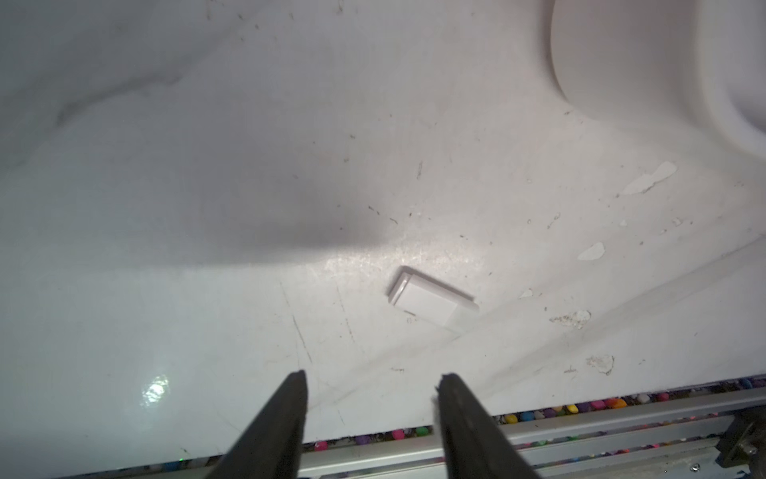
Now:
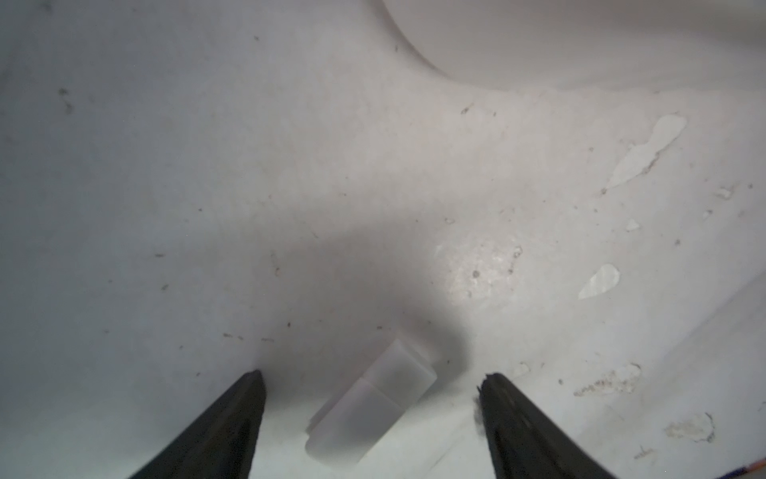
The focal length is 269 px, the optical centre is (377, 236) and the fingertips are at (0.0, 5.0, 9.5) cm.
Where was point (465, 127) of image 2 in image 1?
[563, 123]
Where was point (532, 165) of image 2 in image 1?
[588, 163]
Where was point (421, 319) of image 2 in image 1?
[487, 239]
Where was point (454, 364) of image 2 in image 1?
[493, 276]
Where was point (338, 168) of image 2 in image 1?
[482, 121]
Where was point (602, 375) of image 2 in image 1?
[569, 312]
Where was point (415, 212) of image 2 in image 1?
[512, 168]
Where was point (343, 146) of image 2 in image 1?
[491, 108]
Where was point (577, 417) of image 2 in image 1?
[544, 335]
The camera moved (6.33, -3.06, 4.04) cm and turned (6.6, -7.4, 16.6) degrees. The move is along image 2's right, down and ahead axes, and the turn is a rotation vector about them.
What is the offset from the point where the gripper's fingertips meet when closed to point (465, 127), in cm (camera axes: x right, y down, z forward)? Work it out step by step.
In image 1: (563, 123)
Lens distortion: small
Corrected for the turn = (563, 123) rotated by (-6.6, 7.4, -16.6) degrees = (568, 95)
Parallax in x = 568 - 465 = 103 px
Pixels from centre = 568 - 377 = 191 px
Depth = (focal length × move right - pixels from centre × move ahead) / parallax = (269 × 6.33 - 191 × 4.04) / 103 = (1702.77 - 771.64) / 103 = 931.13 / 103 = 9.0 cm
Right of the camera ≈ 2.9 cm
Down from the camera ≈ -3.4 cm
From the fingertips = (right, down, depth) - fingertips = (2.9, -3.4, 9.0) - (0.0, 5.0, 9.5) = (2.9, -8.4, -0.5) cm
If I closed now, would that point be between the fingertips? no
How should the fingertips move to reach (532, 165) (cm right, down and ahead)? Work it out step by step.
In image 1: (588, 163)
Lens distortion: small
Corrected for the turn = (588, 163) rotated by (-6.6, 7.4, -16.6) degrees = (611, 123)
Parallax in x = 611 - 532 = 79 px
Pixels from centre = 611 - 377 = 234 px
Depth = (focal length × move right - pixels from centre × move ahead) / parallax = (269 × 6.33 - 234 × 4.04) / 79 = (1702.77 - 945.36) / 79 = 757.41 / 79 = 9.6 cm
Right of the camera ≈ 5.5 cm
Down from the camera ≈ -2.3 cm
From the fingertips = (right, down, depth) - fingertips = (5.5, -2.3, 9.6) - (0.0, 5.0, 9.5) = (5.5, -7.3, 0.1) cm
If I closed now, would that point be between the fingertips? no
